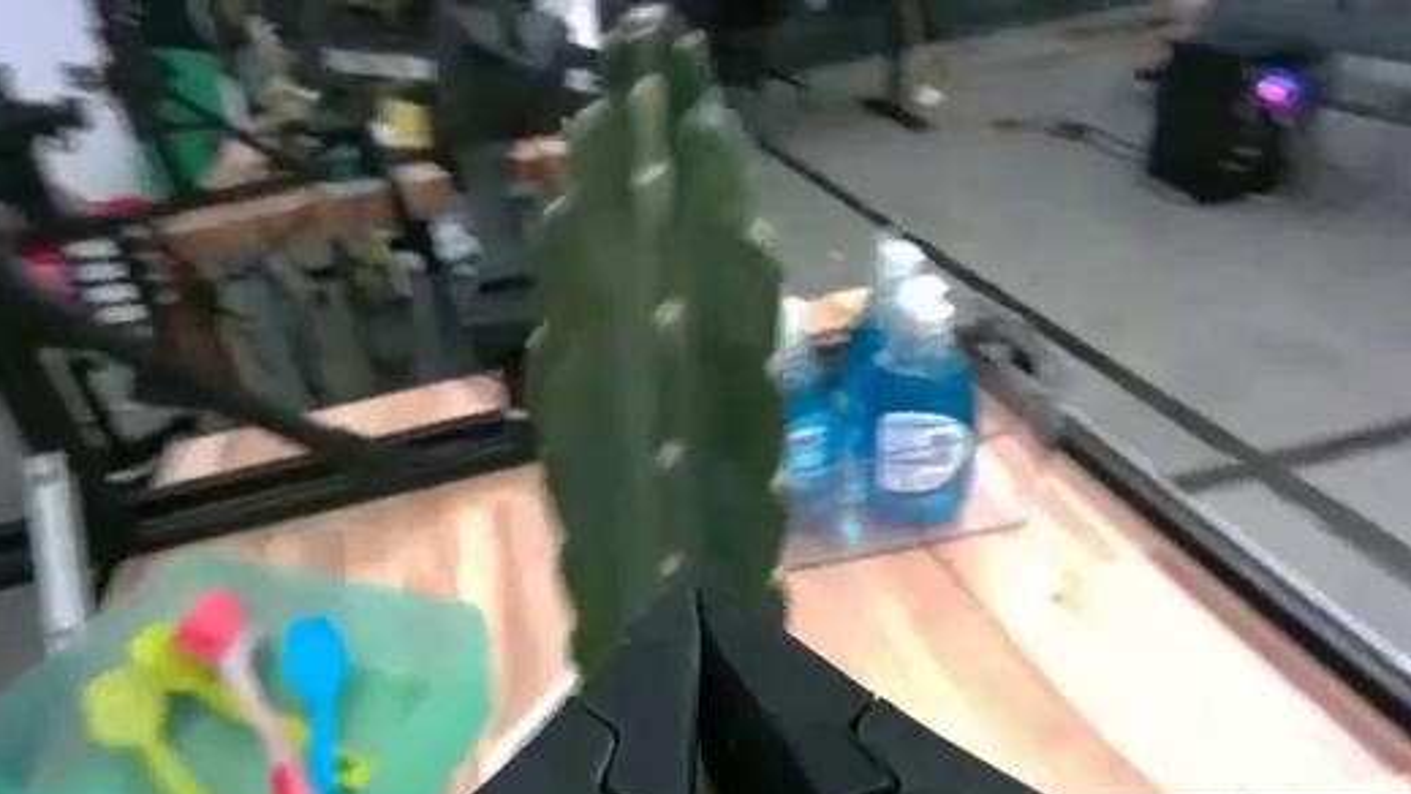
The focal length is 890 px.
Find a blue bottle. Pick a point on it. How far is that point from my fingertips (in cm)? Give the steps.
Where the fingertips would meet: at (711, 631), depth ≈ 10.9 cm
Blue bottle: at (917, 436), depth ≈ 56.9 cm
Ahead = object depth − fingertip depth = 56.9 − 10.9 = 46.0 cm
Right of the fingertips ≈ 17.7 cm
Down from the fingertips ≈ -4.7 cm
Straight-line distance = √(ahead² + right² + down²) = √(46.0² + 17.7² + (-4.7)²) = 49.5 cm
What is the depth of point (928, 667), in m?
0.51
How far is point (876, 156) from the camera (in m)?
4.04
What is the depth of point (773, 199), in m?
3.74
